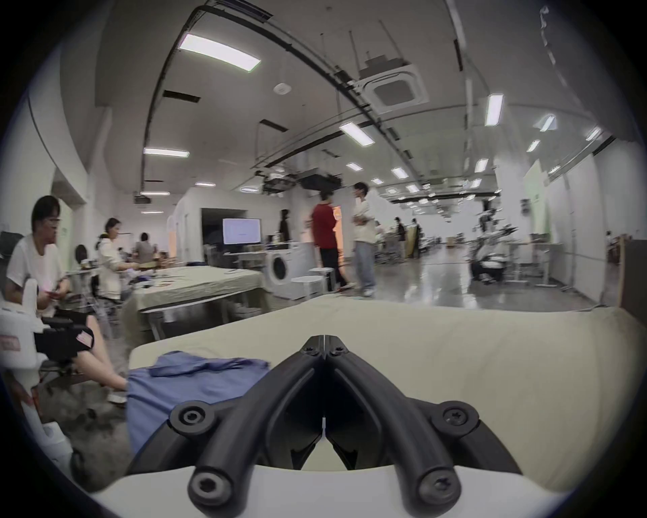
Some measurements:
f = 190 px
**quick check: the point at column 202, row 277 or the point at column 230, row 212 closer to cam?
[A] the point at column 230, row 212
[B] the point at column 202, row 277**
B

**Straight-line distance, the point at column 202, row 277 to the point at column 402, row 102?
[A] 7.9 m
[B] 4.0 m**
B

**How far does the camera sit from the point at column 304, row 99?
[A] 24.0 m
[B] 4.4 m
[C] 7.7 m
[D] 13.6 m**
B

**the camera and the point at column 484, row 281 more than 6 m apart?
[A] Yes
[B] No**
B

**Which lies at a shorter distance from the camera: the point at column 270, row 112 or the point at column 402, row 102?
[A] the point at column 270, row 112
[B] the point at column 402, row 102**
B

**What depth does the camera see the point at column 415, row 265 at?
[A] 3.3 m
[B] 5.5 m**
B

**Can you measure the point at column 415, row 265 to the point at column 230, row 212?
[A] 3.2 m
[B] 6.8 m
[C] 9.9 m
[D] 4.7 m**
B

